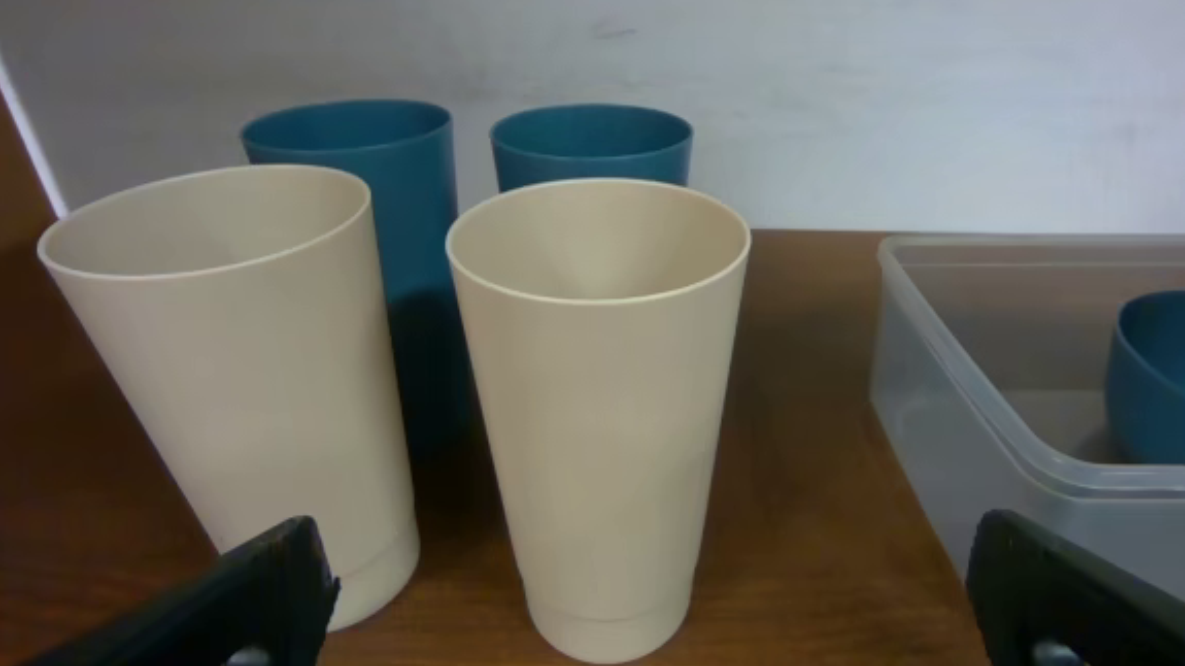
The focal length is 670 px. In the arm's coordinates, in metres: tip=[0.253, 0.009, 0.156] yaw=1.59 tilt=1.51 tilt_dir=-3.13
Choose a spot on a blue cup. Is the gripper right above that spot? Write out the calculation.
Blue cup: pixel (584, 143)
Where the gripper would land: below the image
Gap right in the image ≈ -0.036 m
Gap up in the image ≈ 0.264 m
Image right, in the arm's axes = (cos(yaw), sin(yaw)) = (cos(1.59), sin(1.59)) = (-0.019, 1.000)
Image up, in the arm's axes = (-sin(yaw), cos(yaw)) = (-1.000, -0.019)
Move = gap right × image right + gap up × image up = -0.036 × (-0.019, 1.000) + 0.264 × (-1.000, -0.019) = (-0.263, -0.041) m
New position = tip + move = (0.253, 0.009) + (-0.263, -0.041) = (-0.010, -0.032) m
Length of the move = √((-0.263)² + (-0.041)²) = 0.266 m
Lined up (within 0.02 m)? 0.266 ≥ 0.02, so no
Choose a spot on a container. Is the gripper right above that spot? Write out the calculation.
Container: pixel (1000, 308)
Where the gripper would land: below the image
Gap right in the image ≈ 0.202 m
Gap up in the image ≈ 0.271 m
Image right, in the arm's axes = (cos(yaw), sin(yaw)) = (cos(1.59), sin(1.59)) = (-0.019, 1.000)
Image up, in the arm's axes = (-sin(yaw), cos(yaw)) = (-1.000, -0.019)
Move = gap right × image right + gap up × image up = 0.202 × (-0.019, 1.000) + 0.271 × (-1.000, -0.019) = (-0.275, 0.197) m
New position = tip + move = (0.253, 0.009) + (-0.275, 0.197) = (-0.022, 0.206) m
Length of the move = √((-0.275)² + 0.197²) = 0.338 m
Lined up (within 0.02 m)? 0.338 ≥ 0.02, so no
